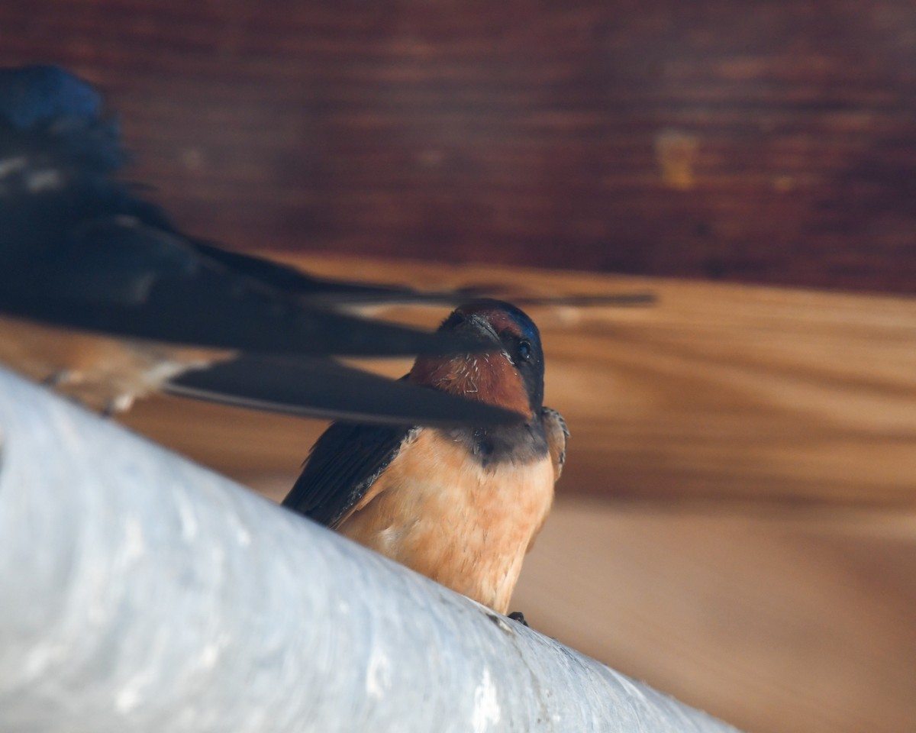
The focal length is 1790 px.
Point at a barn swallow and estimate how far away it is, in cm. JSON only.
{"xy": [450, 468], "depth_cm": 39.8}
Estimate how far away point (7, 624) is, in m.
0.22
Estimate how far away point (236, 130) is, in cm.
40.4
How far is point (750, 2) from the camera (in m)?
0.39
